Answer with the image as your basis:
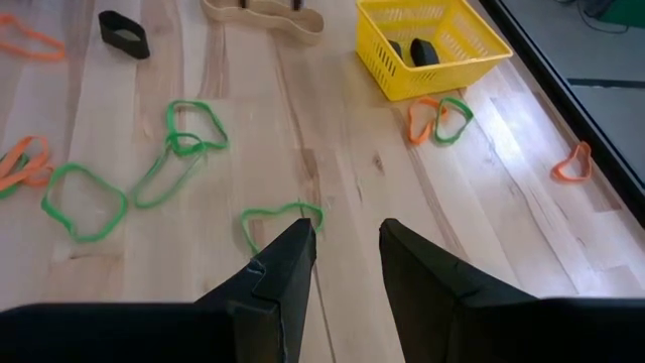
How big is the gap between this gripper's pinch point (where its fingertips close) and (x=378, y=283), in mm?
164

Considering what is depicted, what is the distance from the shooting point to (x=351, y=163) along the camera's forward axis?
0.309 metres

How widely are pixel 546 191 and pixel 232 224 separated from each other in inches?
12.69

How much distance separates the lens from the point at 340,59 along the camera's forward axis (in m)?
0.382

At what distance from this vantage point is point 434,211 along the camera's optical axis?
0.302 meters

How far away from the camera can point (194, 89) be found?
1.036ft

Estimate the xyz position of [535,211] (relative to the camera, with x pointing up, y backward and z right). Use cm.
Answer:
(-3.3, -32.7, 21.6)

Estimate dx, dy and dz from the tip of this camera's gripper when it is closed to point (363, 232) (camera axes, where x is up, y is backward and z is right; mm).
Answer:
(-27, -167, 25)

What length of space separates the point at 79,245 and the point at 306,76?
256mm

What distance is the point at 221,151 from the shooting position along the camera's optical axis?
287 millimetres

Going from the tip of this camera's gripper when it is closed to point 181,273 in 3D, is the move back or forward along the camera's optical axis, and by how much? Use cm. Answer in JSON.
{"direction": "forward", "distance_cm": 12.1}

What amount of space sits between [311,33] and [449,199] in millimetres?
239

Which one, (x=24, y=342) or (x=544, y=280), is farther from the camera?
(x=544, y=280)

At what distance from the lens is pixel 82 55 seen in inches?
12.15

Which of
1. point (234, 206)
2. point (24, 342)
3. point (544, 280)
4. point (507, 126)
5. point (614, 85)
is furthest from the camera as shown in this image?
point (614, 85)

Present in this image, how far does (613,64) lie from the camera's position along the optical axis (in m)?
2.333

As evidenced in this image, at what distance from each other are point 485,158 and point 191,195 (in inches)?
11.62

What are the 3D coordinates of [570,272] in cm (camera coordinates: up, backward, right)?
(-8.7, -29.8, 23.0)

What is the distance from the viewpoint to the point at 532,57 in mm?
453

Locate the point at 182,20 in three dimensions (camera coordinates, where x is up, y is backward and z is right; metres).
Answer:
(0.176, -0.362, -0.154)

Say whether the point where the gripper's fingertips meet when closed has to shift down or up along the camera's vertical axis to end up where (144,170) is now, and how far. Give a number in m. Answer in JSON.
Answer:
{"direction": "up", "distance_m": 0.025}

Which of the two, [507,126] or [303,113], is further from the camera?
[507,126]

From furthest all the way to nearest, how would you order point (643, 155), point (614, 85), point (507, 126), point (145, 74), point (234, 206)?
point (614, 85)
point (643, 155)
point (507, 126)
point (145, 74)
point (234, 206)

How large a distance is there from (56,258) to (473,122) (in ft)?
1.327

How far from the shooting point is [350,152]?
31.6cm

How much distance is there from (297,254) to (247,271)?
0.043 ft

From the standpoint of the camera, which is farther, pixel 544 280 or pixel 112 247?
pixel 544 280
